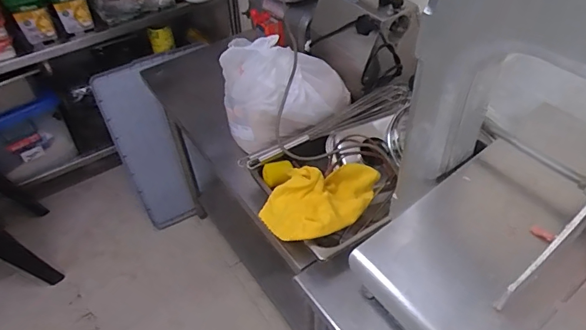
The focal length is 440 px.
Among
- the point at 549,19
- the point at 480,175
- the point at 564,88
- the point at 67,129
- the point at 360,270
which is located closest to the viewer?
the point at 549,19

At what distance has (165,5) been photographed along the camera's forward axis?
2025 millimetres

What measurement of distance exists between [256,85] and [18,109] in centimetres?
151.2

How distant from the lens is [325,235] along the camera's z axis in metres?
0.892

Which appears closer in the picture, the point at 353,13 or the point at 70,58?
the point at 353,13

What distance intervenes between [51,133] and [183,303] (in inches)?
41.41

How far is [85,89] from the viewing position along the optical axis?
234.7 centimetres

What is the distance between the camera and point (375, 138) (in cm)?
104.2

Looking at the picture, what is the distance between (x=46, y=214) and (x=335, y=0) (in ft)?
6.420

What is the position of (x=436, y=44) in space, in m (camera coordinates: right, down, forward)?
(0.157, -0.131, 0.475)

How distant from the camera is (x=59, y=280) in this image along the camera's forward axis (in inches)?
79.19

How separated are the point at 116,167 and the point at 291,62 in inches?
69.39

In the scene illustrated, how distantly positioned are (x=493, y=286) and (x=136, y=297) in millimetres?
1783

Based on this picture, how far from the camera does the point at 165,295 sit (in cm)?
193.4

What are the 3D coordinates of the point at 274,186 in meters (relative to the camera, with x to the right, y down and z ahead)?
(-0.043, 0.050, 1.022)

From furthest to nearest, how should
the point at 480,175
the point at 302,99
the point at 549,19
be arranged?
the point at 302,99 > the point at 480,175 > the point at 549,19

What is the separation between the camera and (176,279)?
1.980m

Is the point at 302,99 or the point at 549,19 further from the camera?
the point at 302,99

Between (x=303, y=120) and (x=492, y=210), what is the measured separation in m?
0.616

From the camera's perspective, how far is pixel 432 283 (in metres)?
0.497

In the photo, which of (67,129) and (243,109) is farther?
(67,129)

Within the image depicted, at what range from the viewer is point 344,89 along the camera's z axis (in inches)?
46.89

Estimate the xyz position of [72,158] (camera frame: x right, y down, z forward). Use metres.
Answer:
(-1.175, -0.033, 2.316)
